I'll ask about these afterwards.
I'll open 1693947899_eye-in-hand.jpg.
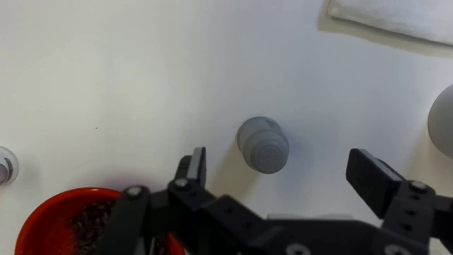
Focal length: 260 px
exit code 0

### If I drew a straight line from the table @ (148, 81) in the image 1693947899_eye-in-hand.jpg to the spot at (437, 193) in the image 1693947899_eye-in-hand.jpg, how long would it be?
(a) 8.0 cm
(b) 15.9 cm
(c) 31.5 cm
(c) 31.5 cm

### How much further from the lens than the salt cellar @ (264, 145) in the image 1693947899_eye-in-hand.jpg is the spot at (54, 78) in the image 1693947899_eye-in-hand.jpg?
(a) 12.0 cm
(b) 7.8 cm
(b) 7.8 cm

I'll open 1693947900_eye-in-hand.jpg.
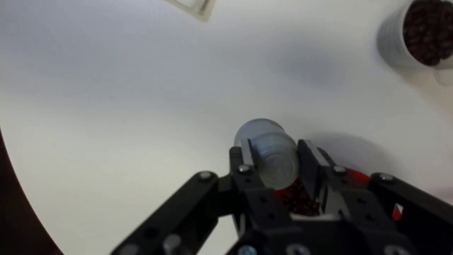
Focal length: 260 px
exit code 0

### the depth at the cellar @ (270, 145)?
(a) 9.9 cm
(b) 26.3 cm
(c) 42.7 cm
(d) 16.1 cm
(d) 16.1 cm

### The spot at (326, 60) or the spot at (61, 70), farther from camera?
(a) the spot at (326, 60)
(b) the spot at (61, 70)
(b) the spot at (61, 70)

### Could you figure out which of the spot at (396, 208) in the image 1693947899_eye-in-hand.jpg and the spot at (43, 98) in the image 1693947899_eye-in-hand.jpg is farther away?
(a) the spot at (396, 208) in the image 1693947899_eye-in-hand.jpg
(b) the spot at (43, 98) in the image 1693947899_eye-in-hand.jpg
(b) the spot at (43, 98) in the image 1693947899_eye-in-hand.jpg

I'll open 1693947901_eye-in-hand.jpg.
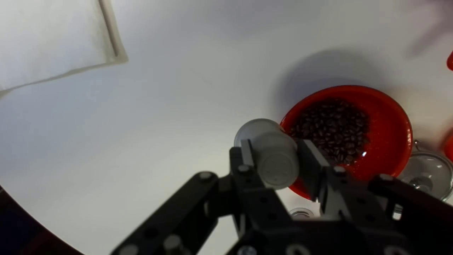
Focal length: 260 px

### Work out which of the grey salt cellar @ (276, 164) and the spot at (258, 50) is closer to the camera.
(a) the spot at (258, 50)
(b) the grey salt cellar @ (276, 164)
(b) the grey salt cellar @ (276, 164)

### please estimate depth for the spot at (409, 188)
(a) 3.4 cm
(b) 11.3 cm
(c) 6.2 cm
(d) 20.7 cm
(b) 11.3 cm

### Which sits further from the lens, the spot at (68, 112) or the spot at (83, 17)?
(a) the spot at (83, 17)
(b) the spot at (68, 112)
(b) the spot at (68, 112)

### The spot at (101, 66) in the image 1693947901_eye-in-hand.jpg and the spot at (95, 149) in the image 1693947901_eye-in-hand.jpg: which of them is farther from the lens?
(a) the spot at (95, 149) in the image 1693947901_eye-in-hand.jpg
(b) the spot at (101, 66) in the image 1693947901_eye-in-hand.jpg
(a) the spot at (95, 149) in the image 1693947901_eye-in-hand.jpg

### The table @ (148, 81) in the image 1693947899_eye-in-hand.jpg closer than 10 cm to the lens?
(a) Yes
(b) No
(b) No

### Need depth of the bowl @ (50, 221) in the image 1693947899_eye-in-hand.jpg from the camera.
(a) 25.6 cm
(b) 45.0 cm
(a) 25.6 cm

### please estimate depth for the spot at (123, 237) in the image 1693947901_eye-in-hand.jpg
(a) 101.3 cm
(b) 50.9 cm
(b) 50.9 cm

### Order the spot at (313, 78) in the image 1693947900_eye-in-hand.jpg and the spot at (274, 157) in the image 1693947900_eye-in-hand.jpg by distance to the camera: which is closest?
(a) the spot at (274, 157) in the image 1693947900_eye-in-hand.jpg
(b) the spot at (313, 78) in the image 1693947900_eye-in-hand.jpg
(a) the spot at (274, 157) in the image 1693947900_eye-in-hand.jpg

